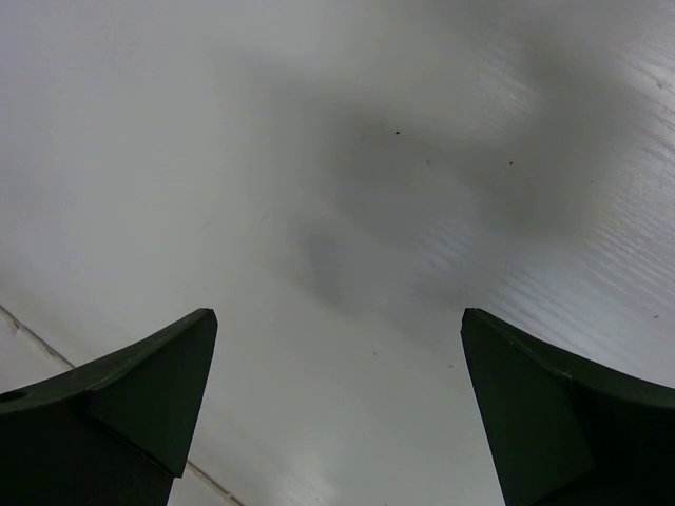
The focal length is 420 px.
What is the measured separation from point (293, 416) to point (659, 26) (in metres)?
0.266

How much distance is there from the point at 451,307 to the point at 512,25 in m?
0.116

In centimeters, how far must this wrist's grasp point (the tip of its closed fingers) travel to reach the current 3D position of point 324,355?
9.9

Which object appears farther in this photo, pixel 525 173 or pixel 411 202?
pixel 411 202

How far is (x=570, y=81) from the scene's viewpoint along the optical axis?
141mm

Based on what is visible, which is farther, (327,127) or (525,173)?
(327,127)

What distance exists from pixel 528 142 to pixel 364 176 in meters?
0.069

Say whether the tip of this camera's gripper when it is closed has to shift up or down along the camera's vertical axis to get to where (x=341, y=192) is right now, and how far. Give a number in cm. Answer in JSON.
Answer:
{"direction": "up", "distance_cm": 5.2}

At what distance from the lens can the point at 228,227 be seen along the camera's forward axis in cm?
23.4

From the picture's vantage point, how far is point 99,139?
252 millimetres

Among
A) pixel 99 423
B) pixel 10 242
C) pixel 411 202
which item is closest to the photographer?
pixel 99 423

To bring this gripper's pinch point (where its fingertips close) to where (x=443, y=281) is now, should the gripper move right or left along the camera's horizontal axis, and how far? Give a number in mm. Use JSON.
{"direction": "right", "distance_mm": 48}

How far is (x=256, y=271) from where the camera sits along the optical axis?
0.780 ft

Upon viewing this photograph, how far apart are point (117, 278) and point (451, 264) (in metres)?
0.243

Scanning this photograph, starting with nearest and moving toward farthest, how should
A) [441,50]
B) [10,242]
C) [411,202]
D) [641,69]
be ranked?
[641,69] → [441,50] → [411,202] → [10,242]

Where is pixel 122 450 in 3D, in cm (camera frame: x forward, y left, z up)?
(8.6, 4.7, -4.1)

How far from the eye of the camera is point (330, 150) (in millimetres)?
189

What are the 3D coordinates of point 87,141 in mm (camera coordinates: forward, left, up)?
(258, 162, 73)

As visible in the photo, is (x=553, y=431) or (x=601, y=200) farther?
(x=601, y=200)

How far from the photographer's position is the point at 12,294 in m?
0.384

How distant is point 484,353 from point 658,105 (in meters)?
0.099

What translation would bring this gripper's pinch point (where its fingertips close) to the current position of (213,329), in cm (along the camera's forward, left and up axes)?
(0.1, 4.5, -0.4)

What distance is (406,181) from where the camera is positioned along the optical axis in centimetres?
17.9

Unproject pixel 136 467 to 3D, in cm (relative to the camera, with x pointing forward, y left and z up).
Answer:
(9.2, 4.7, -4.7)

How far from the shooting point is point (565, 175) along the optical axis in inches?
6.00

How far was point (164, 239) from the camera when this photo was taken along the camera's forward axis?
0.861ft

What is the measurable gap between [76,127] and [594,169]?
0.933ft
